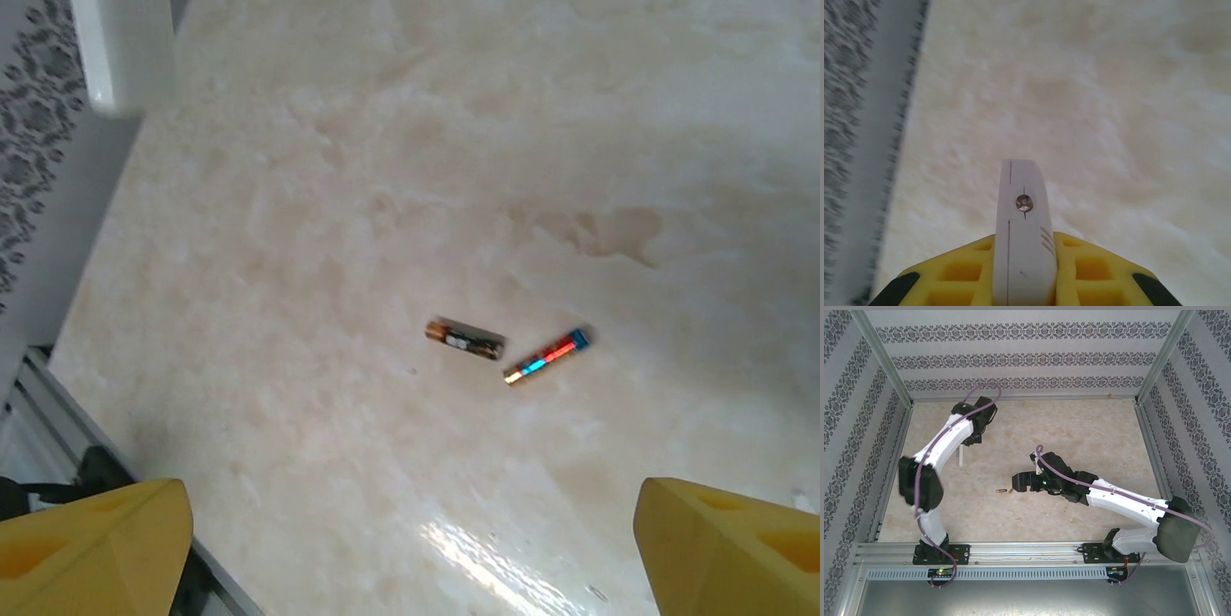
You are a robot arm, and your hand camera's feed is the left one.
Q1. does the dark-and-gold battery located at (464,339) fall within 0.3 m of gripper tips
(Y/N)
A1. Y

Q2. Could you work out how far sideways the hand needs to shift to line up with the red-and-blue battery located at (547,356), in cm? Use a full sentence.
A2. The arm's lateral step to align the jaws with the red-and-blue battery located at (547,356) is 6.4 cm right.

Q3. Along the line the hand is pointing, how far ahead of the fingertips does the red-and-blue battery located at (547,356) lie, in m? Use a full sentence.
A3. Only counting the approach direction, the red-and-blue battery located at (547,356) is forward of the fingertip plane by 0.133 m.

